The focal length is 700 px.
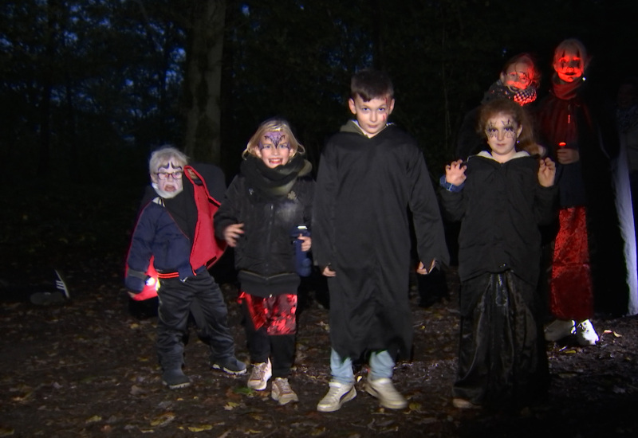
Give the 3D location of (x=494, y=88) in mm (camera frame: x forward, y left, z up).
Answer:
(5395, -1354, 1009)

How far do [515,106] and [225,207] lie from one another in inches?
85.0

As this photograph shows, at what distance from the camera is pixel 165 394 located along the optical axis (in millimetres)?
5297

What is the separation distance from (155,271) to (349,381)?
1.76m

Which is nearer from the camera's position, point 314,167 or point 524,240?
point 524,240

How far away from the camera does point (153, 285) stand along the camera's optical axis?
17.8 ft

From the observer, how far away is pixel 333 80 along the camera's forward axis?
1678 cm

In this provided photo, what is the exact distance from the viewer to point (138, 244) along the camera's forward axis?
206 inches

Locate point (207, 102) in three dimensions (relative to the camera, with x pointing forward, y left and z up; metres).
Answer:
(11.86, 1.89, 1.99)

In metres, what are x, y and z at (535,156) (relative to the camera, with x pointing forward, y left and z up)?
(4.83, -1.50, 0.43)

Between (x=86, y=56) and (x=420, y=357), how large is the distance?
15.8m

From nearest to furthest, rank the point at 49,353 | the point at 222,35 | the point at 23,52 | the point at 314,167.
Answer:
the point at 49,353 < the point at 222,35 < the point at 23,52 < the point at 314,167

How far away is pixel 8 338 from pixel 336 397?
4.09 m

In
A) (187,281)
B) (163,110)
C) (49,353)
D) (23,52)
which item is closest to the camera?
(187,281)

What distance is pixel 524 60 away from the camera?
212 inches

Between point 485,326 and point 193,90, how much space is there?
845cm

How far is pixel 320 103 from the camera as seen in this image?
1848cm

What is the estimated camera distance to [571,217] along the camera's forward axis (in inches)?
225

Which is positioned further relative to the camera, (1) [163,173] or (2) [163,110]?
(2) [163,110]

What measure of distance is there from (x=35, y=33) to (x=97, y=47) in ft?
15.8

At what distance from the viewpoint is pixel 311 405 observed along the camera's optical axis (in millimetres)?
4914

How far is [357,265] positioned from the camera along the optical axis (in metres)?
4.54

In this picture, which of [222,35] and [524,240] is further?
[222,35]
